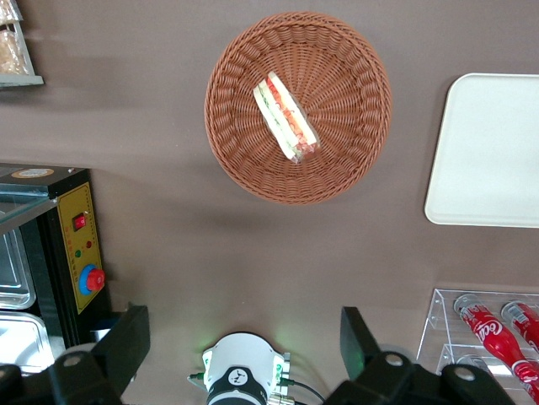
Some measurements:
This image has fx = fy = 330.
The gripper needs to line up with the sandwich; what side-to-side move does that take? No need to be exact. Around 3 cm to the right.
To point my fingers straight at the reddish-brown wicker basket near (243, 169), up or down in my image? That's a move up.
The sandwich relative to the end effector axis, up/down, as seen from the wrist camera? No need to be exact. A correction of 13 cm up.
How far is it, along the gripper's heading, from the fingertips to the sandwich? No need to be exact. 34 cm ahead.
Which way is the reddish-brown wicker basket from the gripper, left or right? Left, no doubt.
